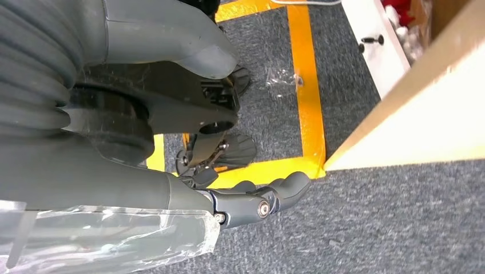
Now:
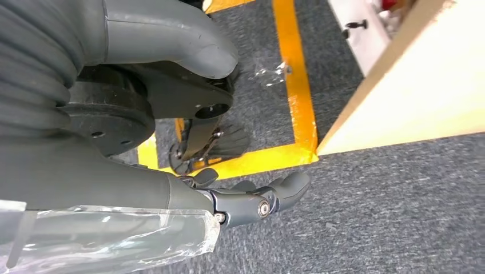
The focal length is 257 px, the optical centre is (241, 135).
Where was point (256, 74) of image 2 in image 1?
[267, 84]
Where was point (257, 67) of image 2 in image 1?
[269, 76]
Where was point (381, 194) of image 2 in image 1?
[389, 215]
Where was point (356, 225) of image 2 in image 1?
[361, 245]
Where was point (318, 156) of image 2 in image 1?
[326, 171]
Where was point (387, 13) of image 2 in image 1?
[405, 29]
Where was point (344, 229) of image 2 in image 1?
[348, 248]
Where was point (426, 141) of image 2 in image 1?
[440, 163]
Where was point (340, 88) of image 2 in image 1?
[352, 103]
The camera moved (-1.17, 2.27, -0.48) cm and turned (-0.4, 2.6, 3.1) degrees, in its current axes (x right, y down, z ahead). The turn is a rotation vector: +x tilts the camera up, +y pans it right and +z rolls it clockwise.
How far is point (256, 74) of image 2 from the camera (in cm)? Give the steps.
Same point in image 1: (267, 84)
Lens distortion: small
Without the rotation = (267, 84) rotated by (0.4, -2.6, -3.1) degrees = (252, 81)
Shift in y = 81 - 74 = 7 px, too small to triangulate
Depth ≈ 78.9 cm
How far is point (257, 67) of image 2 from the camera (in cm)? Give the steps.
Same point in image 1: (269, 76)
Lens distortion: small
Without the rotation = (269, 76) rotated by (0.4, -2.6, -3.1) degrees = (254, 73)
Shift in y = 73 - 67 = 6 px, too small to triangulate
Depth ≈ 79.2 cm
